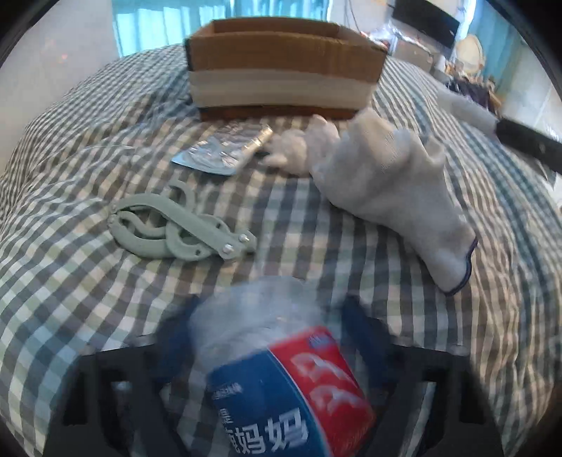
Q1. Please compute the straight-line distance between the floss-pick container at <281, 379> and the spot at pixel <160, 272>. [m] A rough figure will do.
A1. 0.11 meters

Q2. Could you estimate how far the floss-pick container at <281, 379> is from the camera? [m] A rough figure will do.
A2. 0.06 meters

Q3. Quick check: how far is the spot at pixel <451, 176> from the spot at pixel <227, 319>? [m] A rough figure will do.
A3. 0.28 meters

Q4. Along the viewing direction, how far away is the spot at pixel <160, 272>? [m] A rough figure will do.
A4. 0.13 meters

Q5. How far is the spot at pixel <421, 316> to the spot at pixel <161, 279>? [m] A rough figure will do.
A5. 0.17 meters

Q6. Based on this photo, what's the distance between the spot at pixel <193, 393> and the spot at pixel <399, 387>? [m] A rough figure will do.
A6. 0.09 meters

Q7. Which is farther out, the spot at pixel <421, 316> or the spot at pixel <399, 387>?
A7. The spot at pixel <421, 316>

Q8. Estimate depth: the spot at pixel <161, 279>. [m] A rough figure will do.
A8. 0.13 meters

